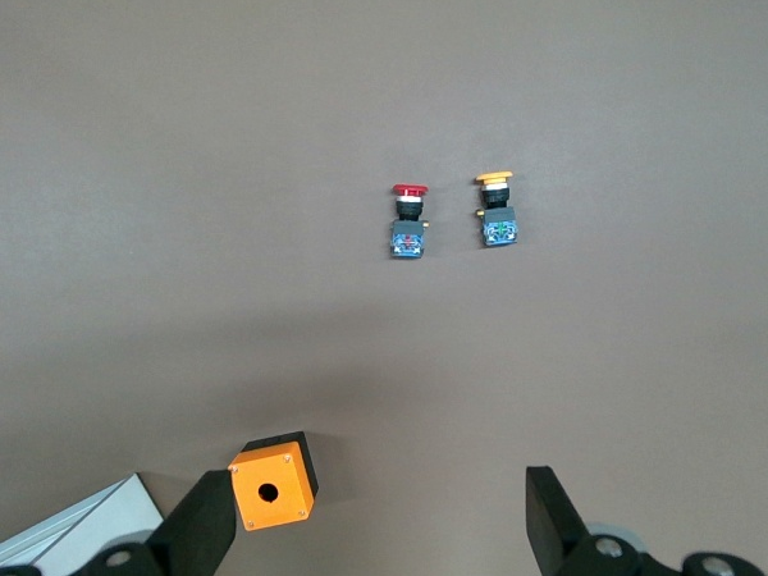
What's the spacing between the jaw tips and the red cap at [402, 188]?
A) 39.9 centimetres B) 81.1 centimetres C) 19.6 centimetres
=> A
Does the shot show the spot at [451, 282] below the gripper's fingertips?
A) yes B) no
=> B
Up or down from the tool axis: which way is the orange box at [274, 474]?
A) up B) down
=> B
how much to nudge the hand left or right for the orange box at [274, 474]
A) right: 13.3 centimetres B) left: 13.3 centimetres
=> B
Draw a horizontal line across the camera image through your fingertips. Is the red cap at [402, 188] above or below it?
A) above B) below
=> A
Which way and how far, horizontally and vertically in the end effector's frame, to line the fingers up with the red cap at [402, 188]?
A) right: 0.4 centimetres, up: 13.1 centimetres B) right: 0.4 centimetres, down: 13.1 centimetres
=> A
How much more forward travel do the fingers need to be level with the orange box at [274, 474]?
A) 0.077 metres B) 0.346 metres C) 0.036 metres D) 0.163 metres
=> B
